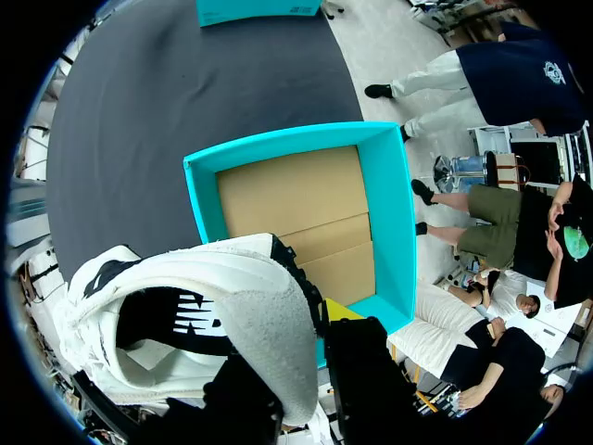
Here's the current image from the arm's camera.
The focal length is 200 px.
- Can you tell how far the surface at 268,282 is from the camera (cm)? A rough figure will do.
- around 8 centimetres
- Give me the depth of the surface at 224,122. (in cm) A rough figure will do.
- around 30 centimetres
- From the camera, how far is the surface at 318,204 (cm)? A rough figure will do.
- around 37 centimetres
- Depth reading at the surface at 460,312 (cm)? A rough figure will do.
- around 62 centimetres
